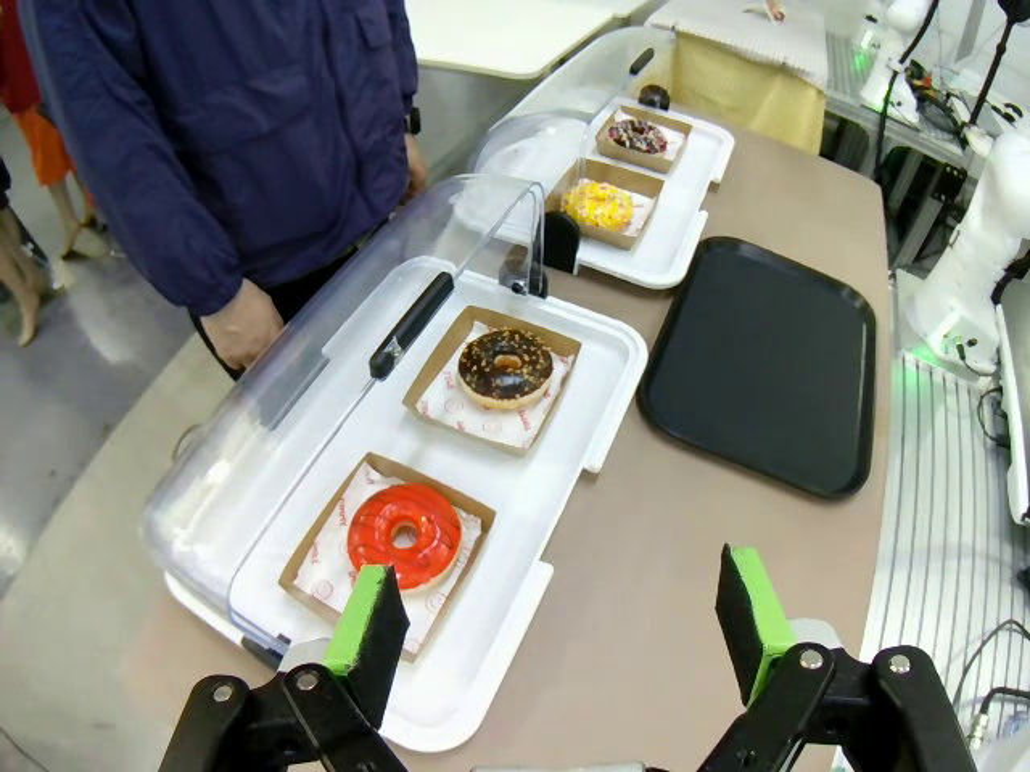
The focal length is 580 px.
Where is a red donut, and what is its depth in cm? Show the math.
Position in the image: (403, 507)
Endpoints: (356, 512), (456, 556)
Size in pixels = sqrt((456 - 356)^2 + (556 - 512)^2) = 109 px
True size: about 9.2 cm
Distance from the camera = focal length * true size / size in pixels = 580 * 9.2 / 109 = 49.0 cm
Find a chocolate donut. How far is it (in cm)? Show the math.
Position in the image: (506, 365)
Endpoints: (459, 369), (552, 369)
Size in pixels = 552 - 459 = 93 px
True size: about 9.2 cm
Distance from the camera = focal length * true size / size in pixels = 580 * 9.2 / 93 = 57.4 cm
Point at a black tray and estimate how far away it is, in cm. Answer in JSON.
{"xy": [760, 378], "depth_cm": 61.2}
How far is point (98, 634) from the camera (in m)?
1.134
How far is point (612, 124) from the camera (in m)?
0.890
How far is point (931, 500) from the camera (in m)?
0.649
